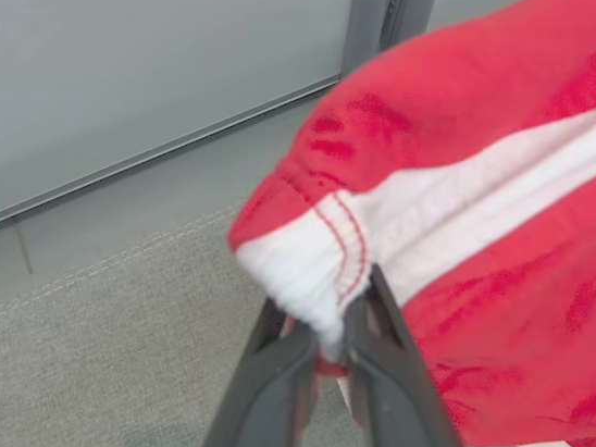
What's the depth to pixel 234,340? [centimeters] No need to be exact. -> Approx. 30 cm.
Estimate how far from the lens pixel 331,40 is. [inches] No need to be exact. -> Approx. 22 in.
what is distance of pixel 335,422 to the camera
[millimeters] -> Approx. 280 mm.
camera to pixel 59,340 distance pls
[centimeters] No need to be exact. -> Approx. 30 cm.
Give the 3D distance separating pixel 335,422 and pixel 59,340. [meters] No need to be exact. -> Approx. 0.15 m.
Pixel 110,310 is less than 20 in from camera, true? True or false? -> True.
